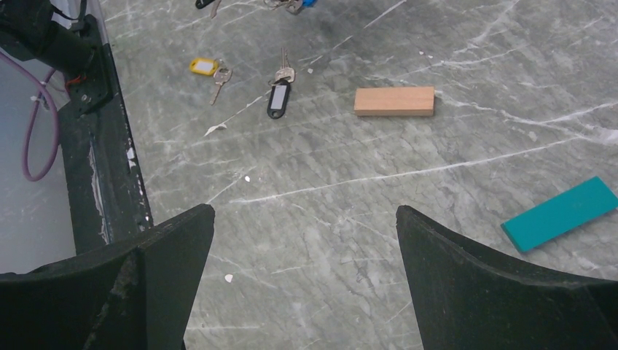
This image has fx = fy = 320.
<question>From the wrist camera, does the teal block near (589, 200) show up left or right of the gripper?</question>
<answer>right</answer>
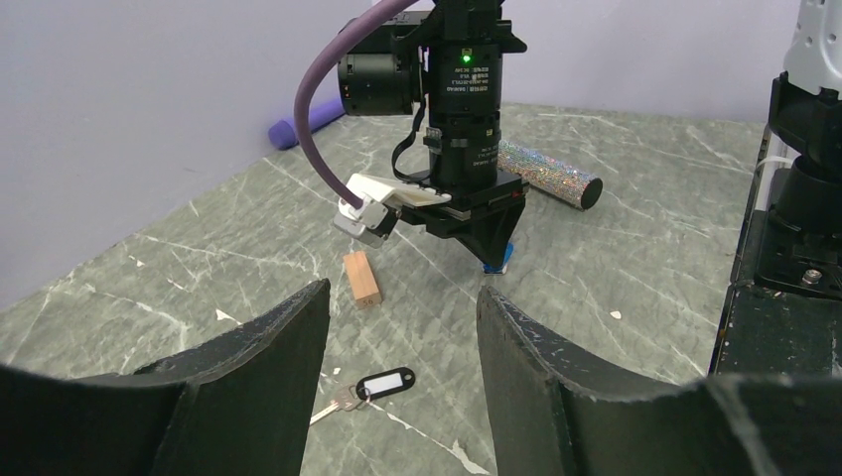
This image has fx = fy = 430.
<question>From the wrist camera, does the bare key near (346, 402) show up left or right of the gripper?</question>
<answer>left</answer>
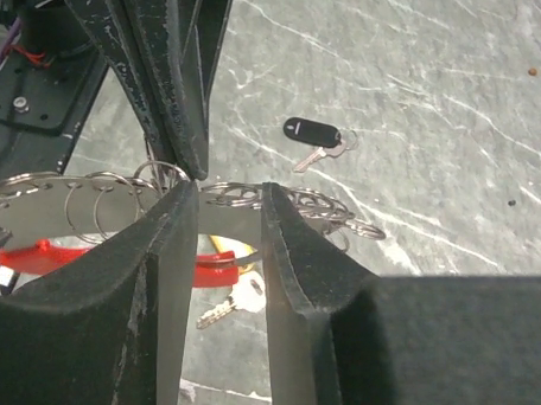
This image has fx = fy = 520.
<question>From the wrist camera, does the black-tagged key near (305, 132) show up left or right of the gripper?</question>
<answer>right</answer>
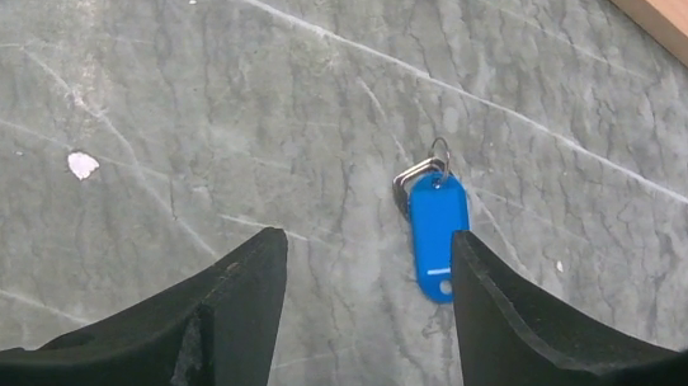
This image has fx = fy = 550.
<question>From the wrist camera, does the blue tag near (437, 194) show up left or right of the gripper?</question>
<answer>right</answer>
